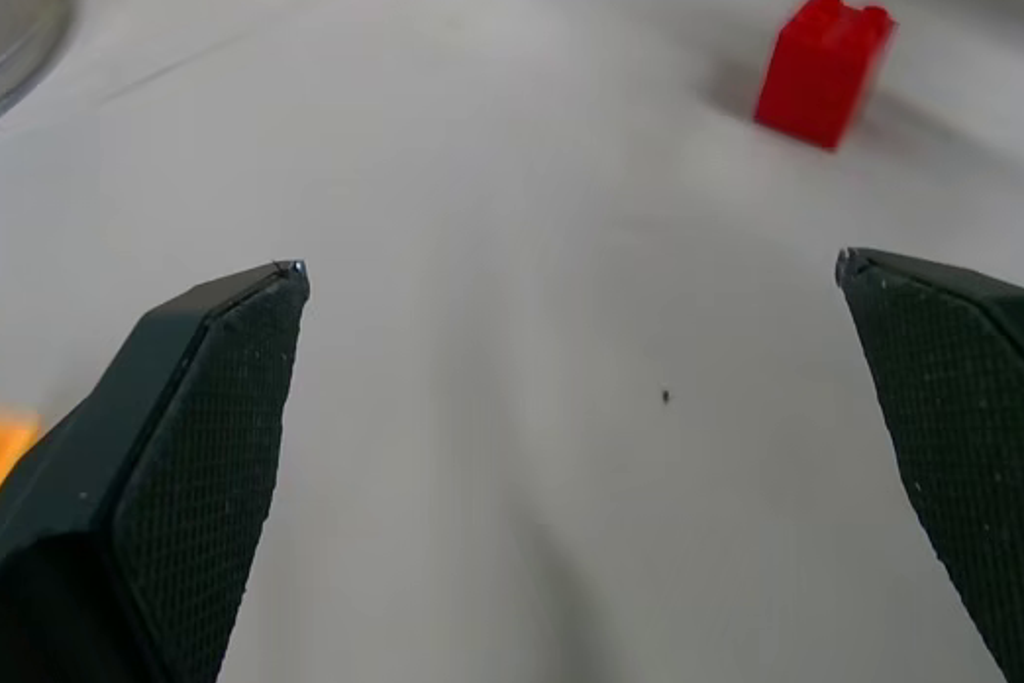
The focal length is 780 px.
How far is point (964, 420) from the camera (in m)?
0.076
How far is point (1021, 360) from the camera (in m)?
0.068
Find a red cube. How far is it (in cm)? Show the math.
Location: (822, 65)
Edge pixels: (792, 136), (847, 4)
Apparent size = √((847 − 792)² + (136 − 4)²) = 143 px
Real size ≈ 4.8 cm
Depth = focal length × real size ÷ apparent size = 780 × 4.8 ÷ 143 = 26.2 cm
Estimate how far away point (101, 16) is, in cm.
35.8
